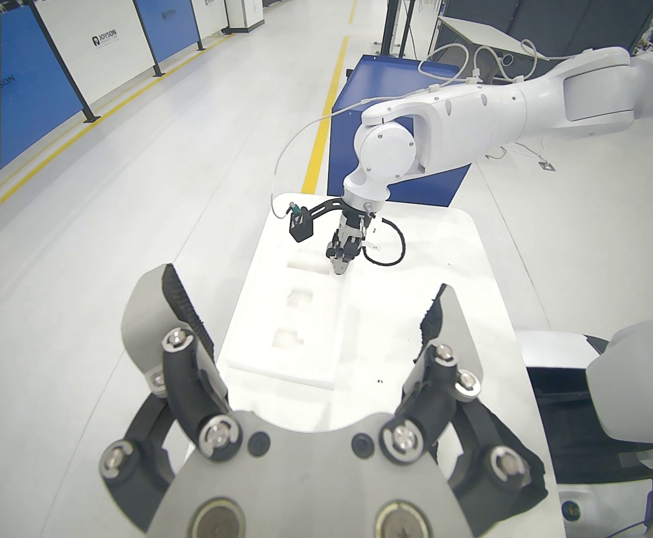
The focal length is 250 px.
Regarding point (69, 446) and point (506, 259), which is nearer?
point (69, 446)

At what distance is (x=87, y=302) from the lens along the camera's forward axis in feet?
4.090

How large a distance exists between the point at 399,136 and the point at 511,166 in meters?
2.425

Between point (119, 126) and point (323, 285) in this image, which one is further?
point (119, 126)

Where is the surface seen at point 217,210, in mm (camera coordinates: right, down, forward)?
(-641, -428, 1633)

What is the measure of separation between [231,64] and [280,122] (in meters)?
2.189

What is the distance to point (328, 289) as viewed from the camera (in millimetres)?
522

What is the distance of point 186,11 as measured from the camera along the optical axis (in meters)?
3.519

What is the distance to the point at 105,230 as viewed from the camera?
1.539 meters

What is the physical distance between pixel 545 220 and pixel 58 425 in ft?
9.745

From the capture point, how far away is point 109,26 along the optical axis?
2.474 m

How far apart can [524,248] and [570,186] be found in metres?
1.065

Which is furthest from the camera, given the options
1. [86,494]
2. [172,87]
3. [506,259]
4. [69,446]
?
[172,87]

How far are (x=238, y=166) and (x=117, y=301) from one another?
50.58 inches

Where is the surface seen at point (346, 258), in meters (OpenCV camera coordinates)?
(0.067, -0.029, 0.476)

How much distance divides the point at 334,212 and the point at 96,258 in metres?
1.533

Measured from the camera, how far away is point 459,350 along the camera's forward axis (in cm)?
8.9

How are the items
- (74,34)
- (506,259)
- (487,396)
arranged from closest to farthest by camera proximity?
1. (487,396)
2. (506,259)
3. (74,34)

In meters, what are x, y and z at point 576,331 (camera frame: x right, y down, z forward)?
(1.353, 0.296, 1.150)

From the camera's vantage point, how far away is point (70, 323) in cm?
118.3

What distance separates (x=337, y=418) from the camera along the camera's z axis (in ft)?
1.330

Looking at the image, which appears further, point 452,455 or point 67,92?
point 67,92

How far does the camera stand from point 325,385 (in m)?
0.413
